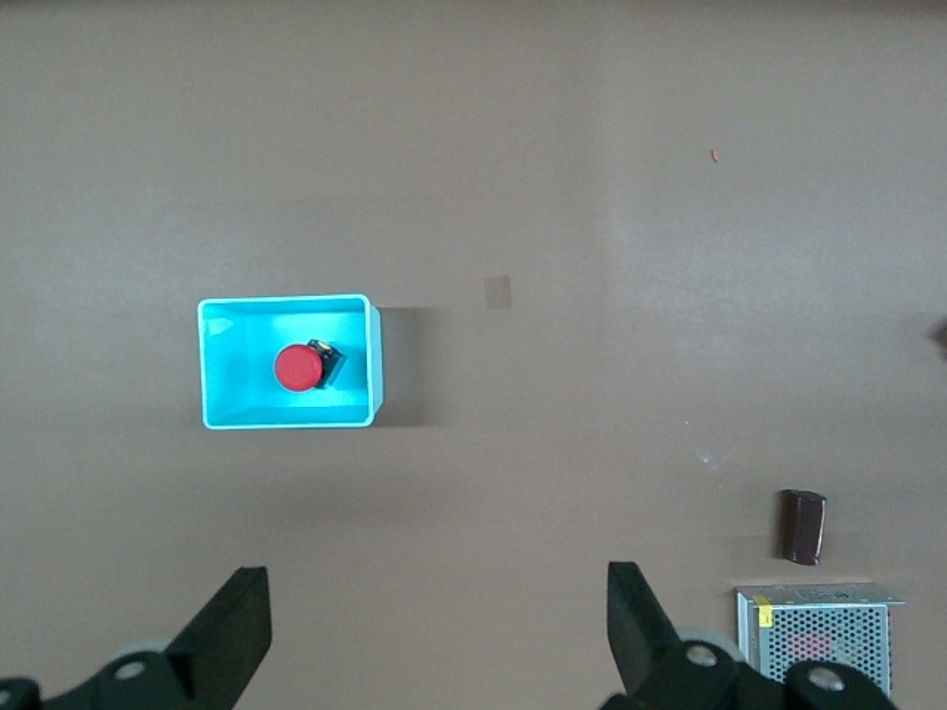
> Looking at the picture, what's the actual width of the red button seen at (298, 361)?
Somewhere near 3.6 centimetres.
